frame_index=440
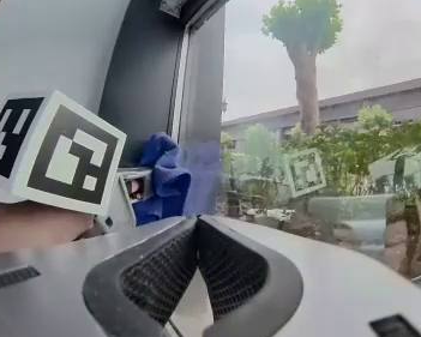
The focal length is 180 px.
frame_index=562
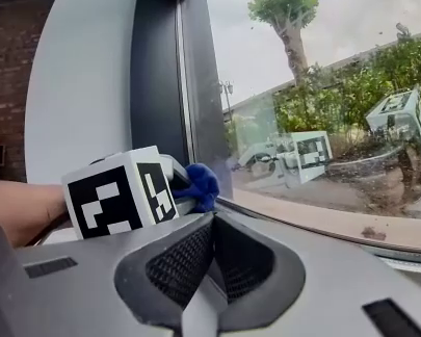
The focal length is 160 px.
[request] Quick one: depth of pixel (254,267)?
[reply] 3.0 in.
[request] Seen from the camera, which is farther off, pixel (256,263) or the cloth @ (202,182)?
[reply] The cloth @ (202,182).
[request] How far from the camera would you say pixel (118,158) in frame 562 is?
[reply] 3.5 in.
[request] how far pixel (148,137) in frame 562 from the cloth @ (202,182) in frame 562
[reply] 6.9 in.
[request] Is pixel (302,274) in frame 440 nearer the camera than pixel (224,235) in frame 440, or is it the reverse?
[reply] Pixel (302,274) in frame 440.
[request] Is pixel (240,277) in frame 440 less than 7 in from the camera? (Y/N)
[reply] Y.
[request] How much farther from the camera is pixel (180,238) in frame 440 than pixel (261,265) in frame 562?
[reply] 1.0 in.
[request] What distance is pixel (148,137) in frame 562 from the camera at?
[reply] 13.0 in.
